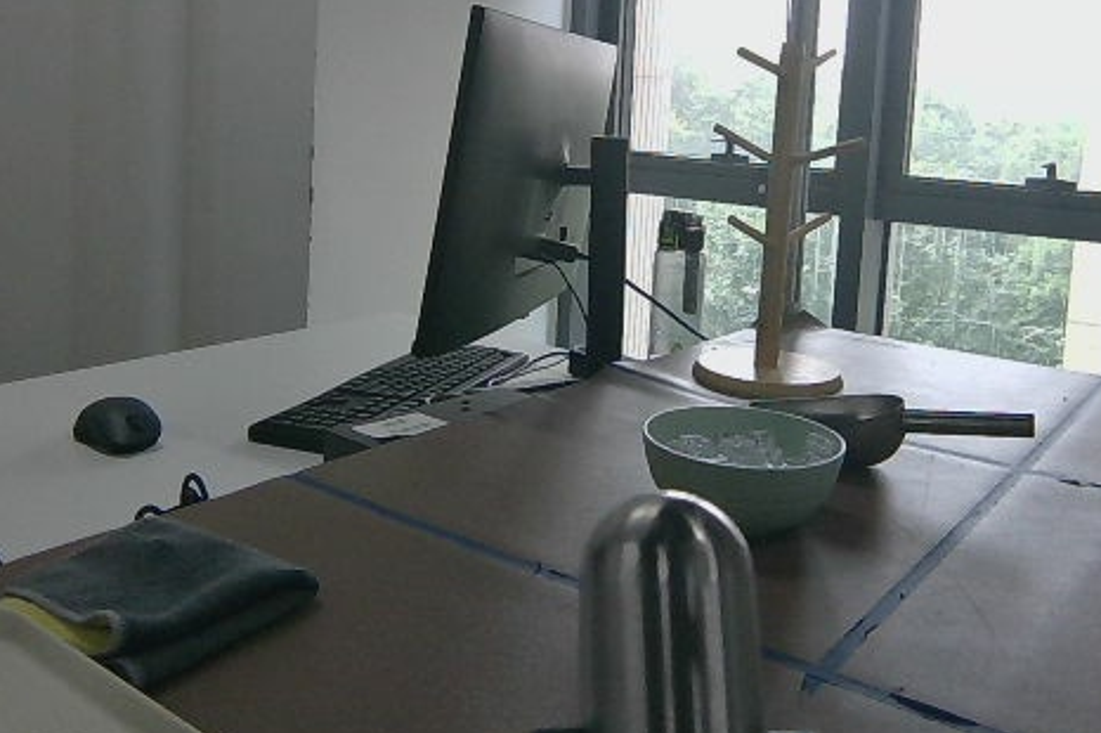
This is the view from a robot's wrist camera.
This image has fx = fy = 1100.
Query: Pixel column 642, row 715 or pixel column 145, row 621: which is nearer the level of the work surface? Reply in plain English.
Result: Of pixel column 642, row 715 and pixel column 145, row 621, pixel column 145, row 621 is lower.
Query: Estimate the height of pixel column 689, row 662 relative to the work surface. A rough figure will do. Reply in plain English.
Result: Relative to the work surface, the height of pixel column 689, row 662 is 20 centimetres.
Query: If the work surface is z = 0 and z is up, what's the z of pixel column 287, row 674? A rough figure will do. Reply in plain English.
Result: Measured up from the work surface, pixel column 287, row 674 is at 0 centimetres.
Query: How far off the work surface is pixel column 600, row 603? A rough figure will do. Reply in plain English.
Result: Measured up from the work surface, pixel column 600, row 603 is at 21 centimetres.
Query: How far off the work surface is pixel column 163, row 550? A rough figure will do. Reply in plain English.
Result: Relative to the work surface, the height of pixel column 163, row 550 is 2 centimetres.
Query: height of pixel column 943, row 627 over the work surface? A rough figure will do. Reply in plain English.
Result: Measured up from the work surface, pixel column 943, row 627 is at 0 centimetres.
